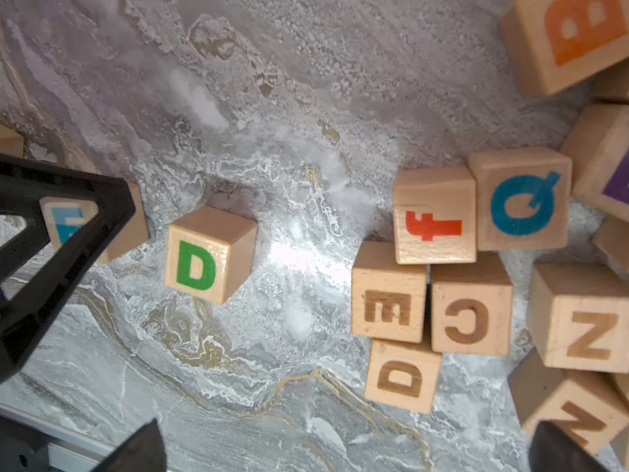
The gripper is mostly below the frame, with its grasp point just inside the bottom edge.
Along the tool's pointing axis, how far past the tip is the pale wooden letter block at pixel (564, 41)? It's 0.063 metres.
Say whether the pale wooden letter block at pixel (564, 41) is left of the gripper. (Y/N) N
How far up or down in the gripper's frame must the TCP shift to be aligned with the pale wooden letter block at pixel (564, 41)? You'd move 0.086 metres up.
